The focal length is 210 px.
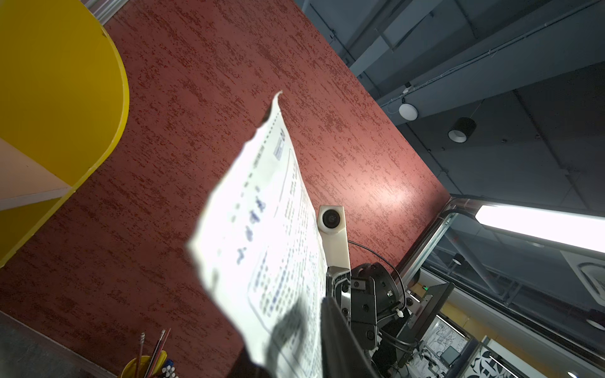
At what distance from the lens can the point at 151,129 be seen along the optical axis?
0.512 meters

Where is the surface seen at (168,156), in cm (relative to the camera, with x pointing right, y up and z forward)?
(-32.6, 7.2, 52.4)

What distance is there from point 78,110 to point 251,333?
269 millimetres

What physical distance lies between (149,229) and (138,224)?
27mm

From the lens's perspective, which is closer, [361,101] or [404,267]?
[361,101]

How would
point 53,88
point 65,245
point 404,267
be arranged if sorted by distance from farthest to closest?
point 404,267 → point 65,245 → point 53,88

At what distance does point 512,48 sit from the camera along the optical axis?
152.5 centimetres

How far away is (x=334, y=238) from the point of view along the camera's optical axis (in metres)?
0.262

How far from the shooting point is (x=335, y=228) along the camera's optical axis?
260 mm

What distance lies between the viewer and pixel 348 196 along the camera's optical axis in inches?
25.46

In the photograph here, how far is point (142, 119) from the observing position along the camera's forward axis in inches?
19.91

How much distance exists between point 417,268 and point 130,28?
0.981 m

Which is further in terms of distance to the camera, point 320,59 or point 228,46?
point 320,59

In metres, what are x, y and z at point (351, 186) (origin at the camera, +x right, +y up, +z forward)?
(0.157, 0.002, 0.646)

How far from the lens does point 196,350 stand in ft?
1.880

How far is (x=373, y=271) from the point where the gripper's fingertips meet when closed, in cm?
24.8

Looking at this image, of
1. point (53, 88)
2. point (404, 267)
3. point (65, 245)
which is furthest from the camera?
point (404, 267)

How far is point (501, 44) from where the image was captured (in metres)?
1.624

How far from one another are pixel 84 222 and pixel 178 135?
11.08 inches

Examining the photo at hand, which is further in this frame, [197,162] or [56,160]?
[197,162]

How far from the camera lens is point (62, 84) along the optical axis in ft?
0.659

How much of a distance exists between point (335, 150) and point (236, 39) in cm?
37.5

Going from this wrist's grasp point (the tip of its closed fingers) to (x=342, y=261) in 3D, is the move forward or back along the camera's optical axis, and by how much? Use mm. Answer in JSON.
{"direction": "forward", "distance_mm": 163}

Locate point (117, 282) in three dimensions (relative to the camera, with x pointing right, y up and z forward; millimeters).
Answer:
(-447, -217, 518)

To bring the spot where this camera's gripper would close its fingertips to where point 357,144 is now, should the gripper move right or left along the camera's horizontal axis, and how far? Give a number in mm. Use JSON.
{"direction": "right", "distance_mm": 172}

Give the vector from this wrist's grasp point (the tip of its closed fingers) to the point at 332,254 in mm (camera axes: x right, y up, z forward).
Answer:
(40, -26, 164)

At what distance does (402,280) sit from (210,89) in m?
0.762
